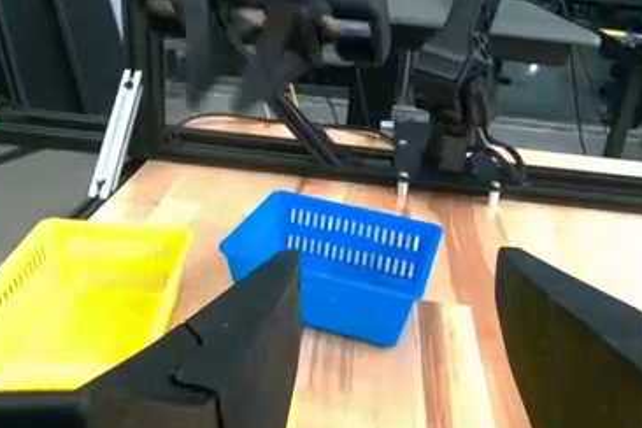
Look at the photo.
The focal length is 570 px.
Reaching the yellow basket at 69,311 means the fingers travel 22.3 cm left, 18.8 cm down and 26.5 cm forward.
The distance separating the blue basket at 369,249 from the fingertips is 39.3 cm.
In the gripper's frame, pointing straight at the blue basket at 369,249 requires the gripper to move down.
